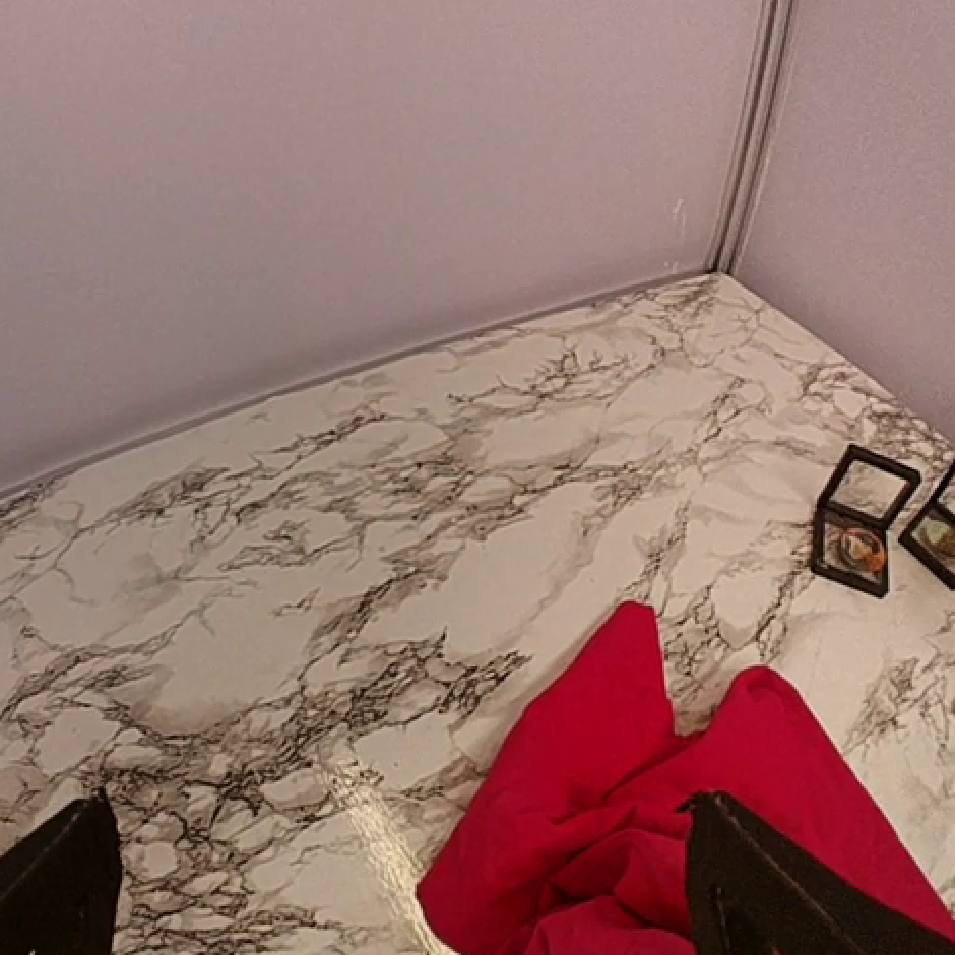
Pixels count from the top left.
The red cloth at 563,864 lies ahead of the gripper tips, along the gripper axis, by 128mm.
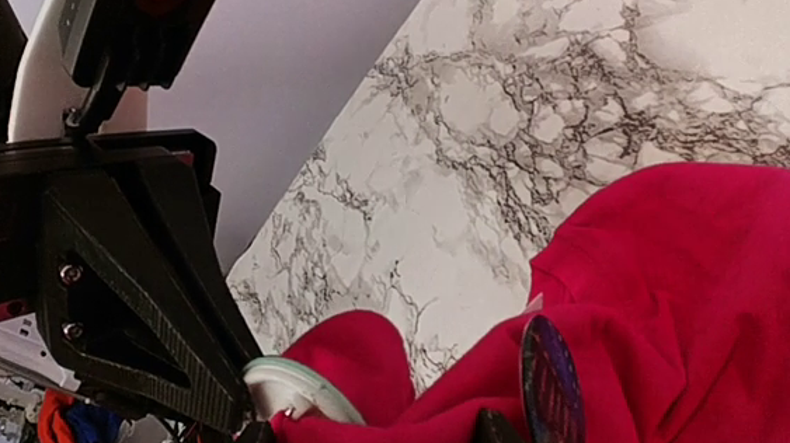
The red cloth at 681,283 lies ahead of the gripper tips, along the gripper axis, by 77mm.
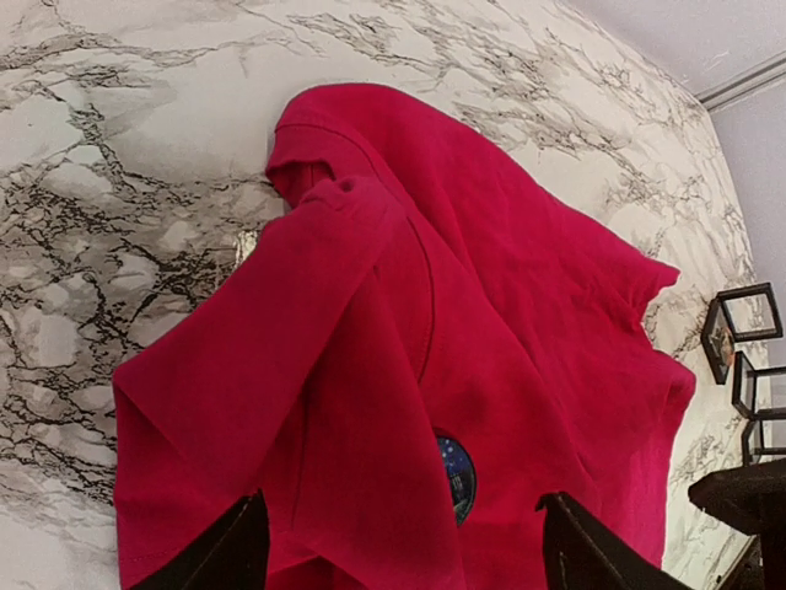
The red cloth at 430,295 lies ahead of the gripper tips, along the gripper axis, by 76mm.
